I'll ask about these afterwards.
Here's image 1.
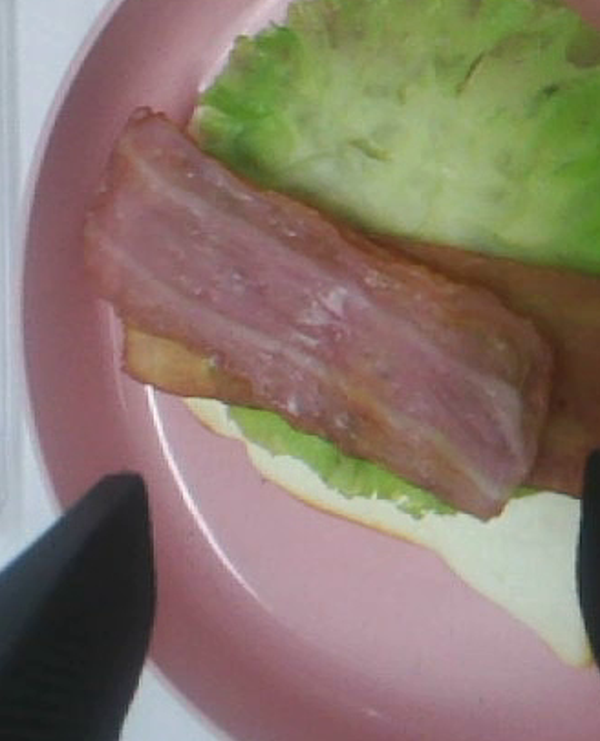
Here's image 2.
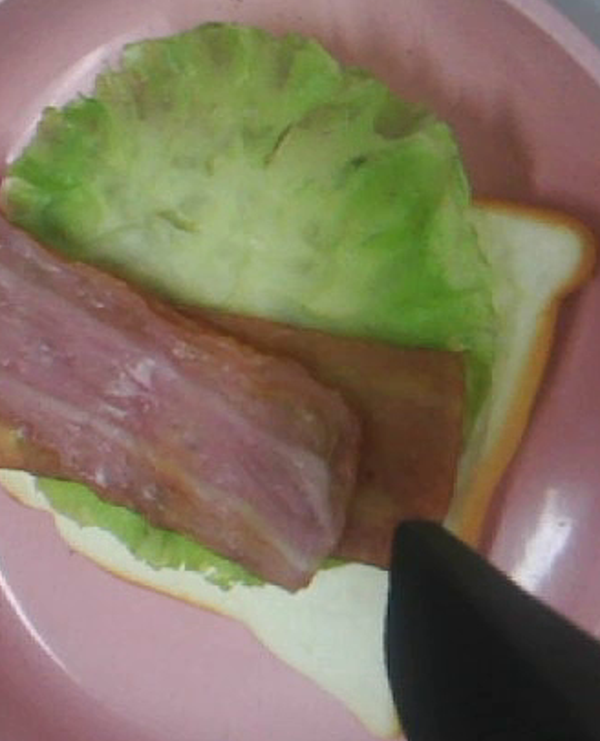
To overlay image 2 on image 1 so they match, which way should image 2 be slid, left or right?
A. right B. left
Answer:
A. right
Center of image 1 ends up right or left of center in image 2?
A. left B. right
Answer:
A. left
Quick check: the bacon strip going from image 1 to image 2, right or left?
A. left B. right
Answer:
A. left
